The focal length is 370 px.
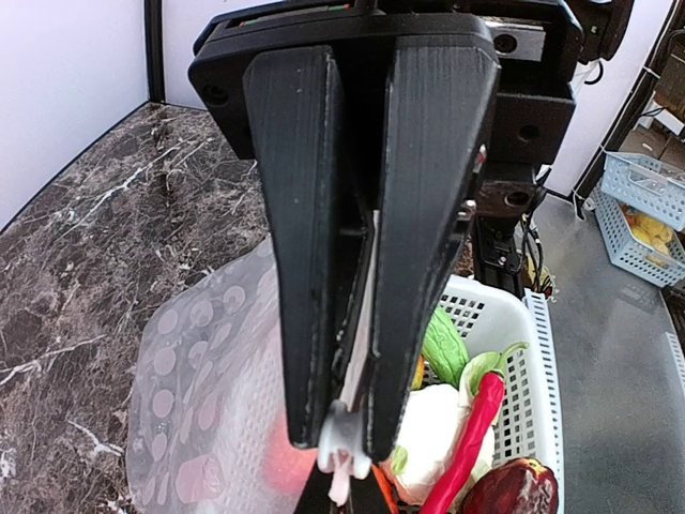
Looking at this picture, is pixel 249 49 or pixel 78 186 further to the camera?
pixel 78 186

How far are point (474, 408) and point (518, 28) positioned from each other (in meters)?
0.277

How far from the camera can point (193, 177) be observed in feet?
1.804

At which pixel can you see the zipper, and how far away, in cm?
[345, 434], 6.5 cm

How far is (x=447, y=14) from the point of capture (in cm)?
6.3

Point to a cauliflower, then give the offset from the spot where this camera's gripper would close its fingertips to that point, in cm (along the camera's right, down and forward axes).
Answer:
(428,429), offset (7.2, 8.0, 16.7)

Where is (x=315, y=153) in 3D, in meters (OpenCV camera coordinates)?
(-0.003, -0.019, 0.063)

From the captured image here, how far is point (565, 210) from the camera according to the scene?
691 mm

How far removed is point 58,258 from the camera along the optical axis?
399 mm

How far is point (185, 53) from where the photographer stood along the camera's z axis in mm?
685

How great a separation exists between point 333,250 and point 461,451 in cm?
24.8

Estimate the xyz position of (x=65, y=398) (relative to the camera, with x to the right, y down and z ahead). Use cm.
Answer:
(-27.8, 14.6, 29.2)

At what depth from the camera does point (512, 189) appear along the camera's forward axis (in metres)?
0.097

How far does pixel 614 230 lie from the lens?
0.604 m

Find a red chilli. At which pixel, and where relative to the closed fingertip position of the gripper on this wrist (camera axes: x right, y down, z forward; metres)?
(471, 429), offset (0.106, 0.080, 0.160)

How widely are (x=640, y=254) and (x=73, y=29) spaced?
44.65 inches

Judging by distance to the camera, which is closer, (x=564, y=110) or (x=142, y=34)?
(x=564, y=110)

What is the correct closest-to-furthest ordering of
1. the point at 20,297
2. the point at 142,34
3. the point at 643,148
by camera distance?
the point at 20,297, the point at 142,34, the point at 643,148

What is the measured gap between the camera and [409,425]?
26.2cm

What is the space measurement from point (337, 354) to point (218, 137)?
0.650 meters
